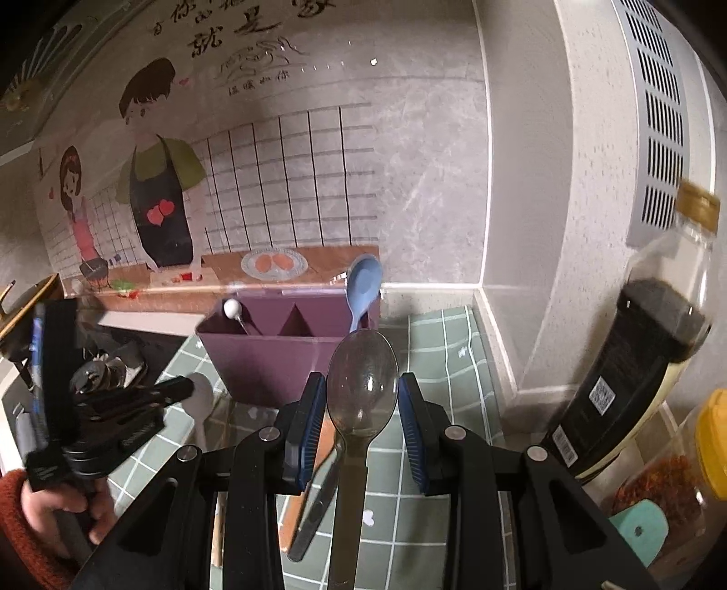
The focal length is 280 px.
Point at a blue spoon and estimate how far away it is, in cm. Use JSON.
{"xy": [364, 273], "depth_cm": 27.9}
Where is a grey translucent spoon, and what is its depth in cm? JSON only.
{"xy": [362, 388], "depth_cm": 11.8}
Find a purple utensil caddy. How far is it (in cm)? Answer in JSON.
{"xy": [273, 349], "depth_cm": 24.8}
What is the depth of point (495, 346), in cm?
28.1
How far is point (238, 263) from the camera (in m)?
0.42
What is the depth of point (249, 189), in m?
0.35
